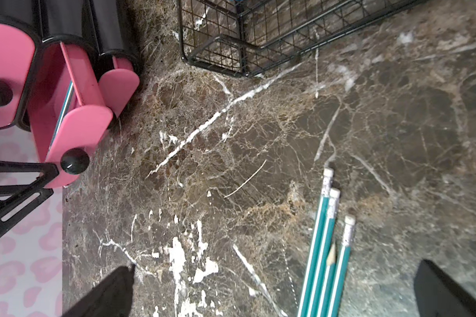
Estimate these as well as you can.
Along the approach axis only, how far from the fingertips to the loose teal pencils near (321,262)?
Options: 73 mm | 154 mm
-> 73 mm
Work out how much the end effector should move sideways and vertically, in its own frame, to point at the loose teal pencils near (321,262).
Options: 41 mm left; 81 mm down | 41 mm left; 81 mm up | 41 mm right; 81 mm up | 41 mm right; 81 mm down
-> 41 mm right; 81 mm down
